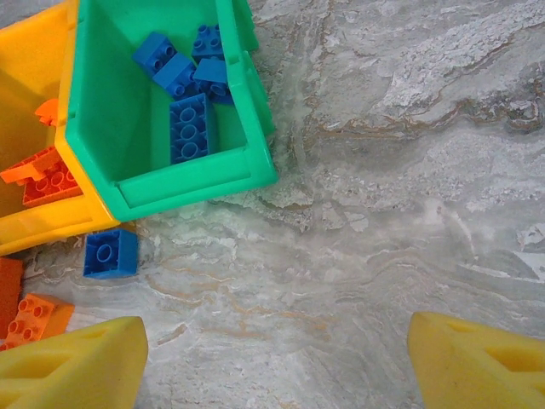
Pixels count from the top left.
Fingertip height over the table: 12.1 cm
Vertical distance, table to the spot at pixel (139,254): 0.0 cm
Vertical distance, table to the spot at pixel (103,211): 3.9 cm
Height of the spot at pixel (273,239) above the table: 0.0 cm
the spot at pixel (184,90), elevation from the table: 2.5 cm
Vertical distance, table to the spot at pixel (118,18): 5.7 cm
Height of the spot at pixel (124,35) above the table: 4.3 cm
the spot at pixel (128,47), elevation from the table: 3.7 cm
